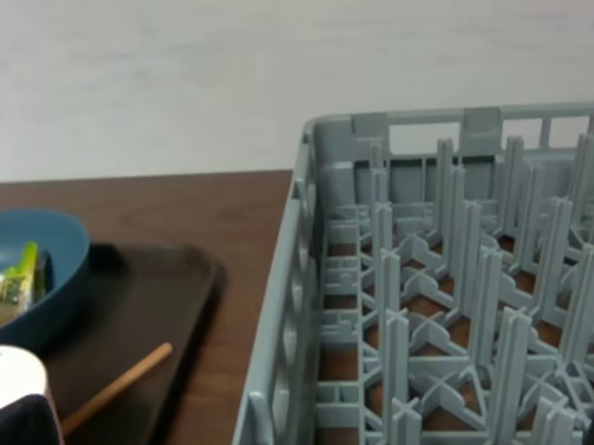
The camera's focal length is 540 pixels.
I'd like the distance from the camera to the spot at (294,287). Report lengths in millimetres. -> 283
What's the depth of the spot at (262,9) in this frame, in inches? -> 21.4
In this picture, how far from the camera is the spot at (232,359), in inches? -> 14.1
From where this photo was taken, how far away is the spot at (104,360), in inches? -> 14.3
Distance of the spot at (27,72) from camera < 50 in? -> Yes.
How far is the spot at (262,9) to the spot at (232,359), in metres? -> 0.355
